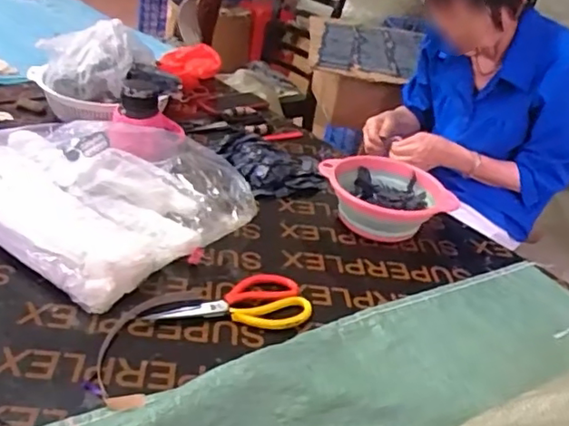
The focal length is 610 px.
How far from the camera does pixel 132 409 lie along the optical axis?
602 millimetres

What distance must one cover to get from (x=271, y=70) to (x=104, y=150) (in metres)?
1.656

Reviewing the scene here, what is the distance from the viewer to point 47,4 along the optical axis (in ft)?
6.115

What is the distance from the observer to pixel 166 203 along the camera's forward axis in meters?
0.893

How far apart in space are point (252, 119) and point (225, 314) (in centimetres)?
62.2

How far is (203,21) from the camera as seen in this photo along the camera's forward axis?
8.945 feet

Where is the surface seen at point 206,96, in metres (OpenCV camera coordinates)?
(-0.176, -0.263, 1.359)

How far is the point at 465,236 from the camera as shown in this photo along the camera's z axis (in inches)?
40.36

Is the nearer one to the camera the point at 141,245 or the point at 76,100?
the point at 141,245

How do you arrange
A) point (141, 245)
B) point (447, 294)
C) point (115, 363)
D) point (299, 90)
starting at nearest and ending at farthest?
point (115, 363), point (141, 245), point (447, 294), point (299, 90)

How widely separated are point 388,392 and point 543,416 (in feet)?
0.589

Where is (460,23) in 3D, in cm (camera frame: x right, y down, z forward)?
(30.7, -33.2, 106.9)

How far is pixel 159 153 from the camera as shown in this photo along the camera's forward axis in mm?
945

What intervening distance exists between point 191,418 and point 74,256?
0.261 meters

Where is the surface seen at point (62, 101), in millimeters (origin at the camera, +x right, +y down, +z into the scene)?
(-406, -204, 1091)

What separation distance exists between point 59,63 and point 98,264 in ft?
1.947

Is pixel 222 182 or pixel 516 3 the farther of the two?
pixel 516 3

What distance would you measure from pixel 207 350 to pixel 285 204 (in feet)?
1.282

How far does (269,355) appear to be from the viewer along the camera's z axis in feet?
2.209

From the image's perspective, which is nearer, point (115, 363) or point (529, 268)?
point (115, 363)

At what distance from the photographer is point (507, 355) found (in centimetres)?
78.8

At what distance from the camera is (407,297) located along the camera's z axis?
2.832ft

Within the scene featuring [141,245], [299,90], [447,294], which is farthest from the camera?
[299,90]
